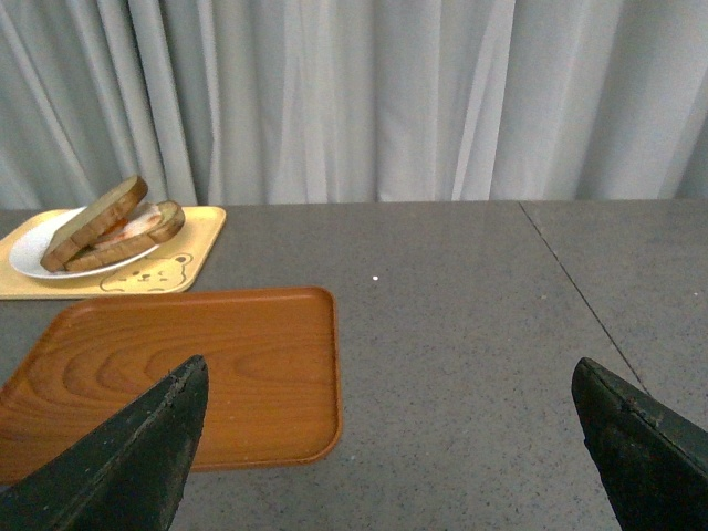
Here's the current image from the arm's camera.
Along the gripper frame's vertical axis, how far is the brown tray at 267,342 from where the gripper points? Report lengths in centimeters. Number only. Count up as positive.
-22.0
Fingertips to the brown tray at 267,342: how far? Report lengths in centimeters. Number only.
36.8
